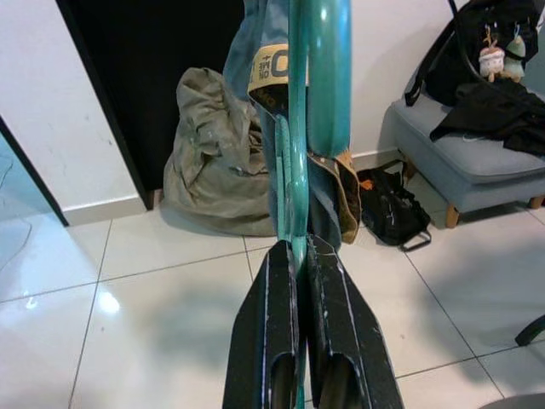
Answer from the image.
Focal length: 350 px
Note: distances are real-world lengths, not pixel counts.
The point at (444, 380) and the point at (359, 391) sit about 1.024 m from each other.
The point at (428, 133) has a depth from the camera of 1.188 m.
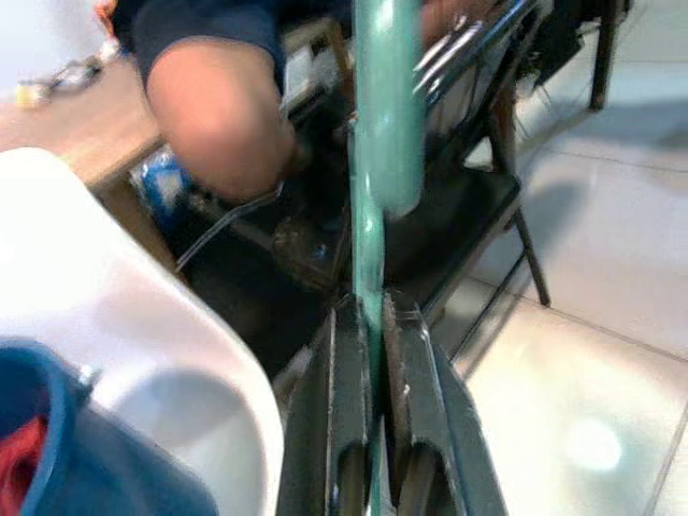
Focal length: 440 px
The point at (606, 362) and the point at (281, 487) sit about 0.948 m from each other.
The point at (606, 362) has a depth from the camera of 0.848 m.
